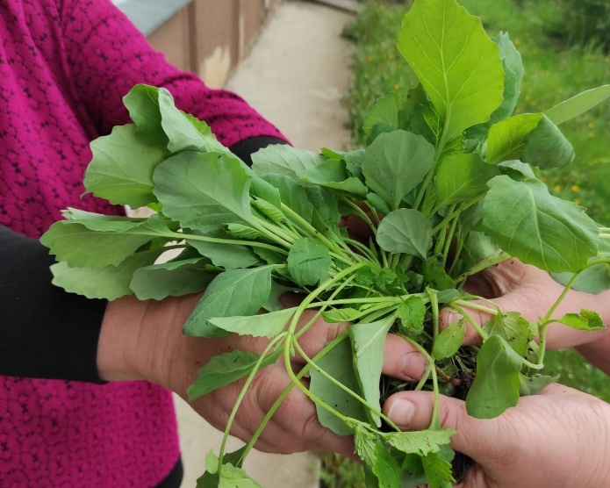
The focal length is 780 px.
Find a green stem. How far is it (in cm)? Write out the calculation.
Pixel: (244, 394)
Endpoints: (218, 471), (283, 333)
Apparent span = √((283 - 218)² + (471 - 333)²) = 153 px
Actual span ≈ 7.6 cm
Depth = focal length · actual span / apparent span = 780 · 7.6 / 153 = 38.7 cm
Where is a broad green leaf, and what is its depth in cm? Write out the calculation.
Pixel: (102, 238)
Endpoints: (42, 243), (168, 231)
Apparent span = √((168 - 42)² + (243 - 231)²) = 127 px
Actual span ≈ 6.9 cm
Depth = focal length · actual span / apparent span = 780 · 6.9 / 127 = 42.4 cm
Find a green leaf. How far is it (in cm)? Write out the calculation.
Pixel: (538, 226)
Endpoints: (485, 196), (594, 255)
Apparent span = √((594 - 485)² + (255 - 196)²) = 124 px
Actual span ≈ 6.2 cm
Depth = focal length · actual span / apparent span = 780 · 6.2 / 124 = 39.0 cm
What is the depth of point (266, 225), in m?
0.438
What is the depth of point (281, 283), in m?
0.456
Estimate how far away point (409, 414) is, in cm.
41.4
